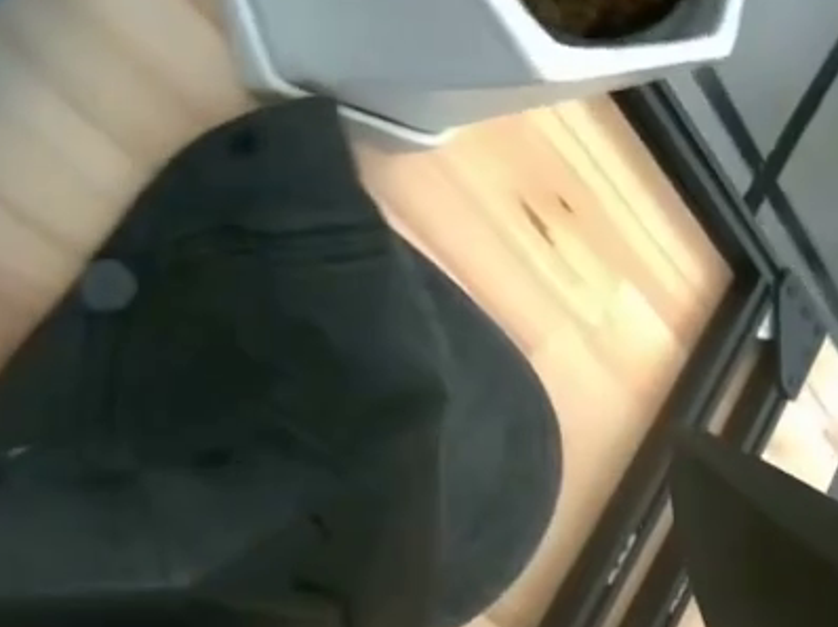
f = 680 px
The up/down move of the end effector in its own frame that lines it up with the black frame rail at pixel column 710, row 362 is 3.8 inches down.
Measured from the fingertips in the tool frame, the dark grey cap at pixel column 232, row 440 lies 4.2 inches left, 2.6 inches down and 4.7 inches forward.
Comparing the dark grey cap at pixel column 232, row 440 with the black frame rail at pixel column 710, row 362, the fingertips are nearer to the dark grey cap.
